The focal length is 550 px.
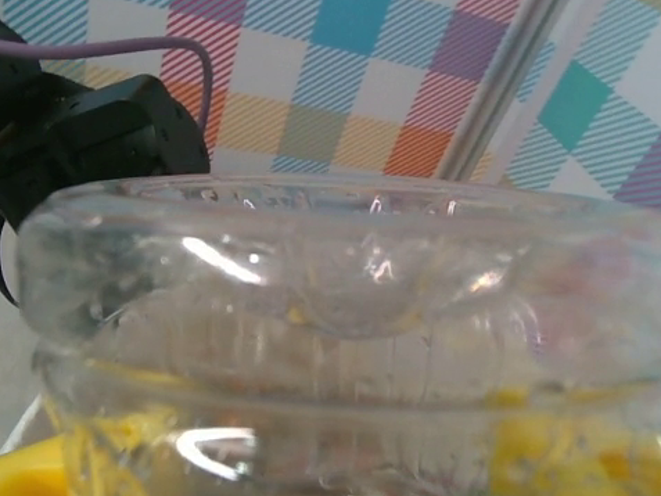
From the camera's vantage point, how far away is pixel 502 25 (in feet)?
2.378

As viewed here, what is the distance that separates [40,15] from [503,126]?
0.617 meters

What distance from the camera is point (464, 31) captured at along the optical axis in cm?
72.0

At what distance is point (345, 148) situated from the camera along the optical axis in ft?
2.661

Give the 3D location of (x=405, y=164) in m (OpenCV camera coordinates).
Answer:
(0.118, -0.132, 0.855)

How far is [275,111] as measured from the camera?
74.4cm

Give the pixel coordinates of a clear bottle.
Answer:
(358, 352)

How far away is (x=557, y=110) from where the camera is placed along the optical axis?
689 mm

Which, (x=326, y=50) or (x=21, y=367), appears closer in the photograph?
(x=21, y=367)

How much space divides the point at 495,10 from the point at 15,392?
0.707 metres

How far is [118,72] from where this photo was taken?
25.97 inches

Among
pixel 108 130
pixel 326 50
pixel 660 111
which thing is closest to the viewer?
pixel 108 130

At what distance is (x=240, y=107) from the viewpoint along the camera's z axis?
728 millimetres

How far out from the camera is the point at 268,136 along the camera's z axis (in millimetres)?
768

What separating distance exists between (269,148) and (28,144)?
51.3 centimetres

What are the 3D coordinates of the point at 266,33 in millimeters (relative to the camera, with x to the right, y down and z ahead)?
(-79, -267, 667)

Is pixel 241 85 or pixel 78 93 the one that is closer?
pixel 78 93

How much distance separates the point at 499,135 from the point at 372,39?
24.2 cm
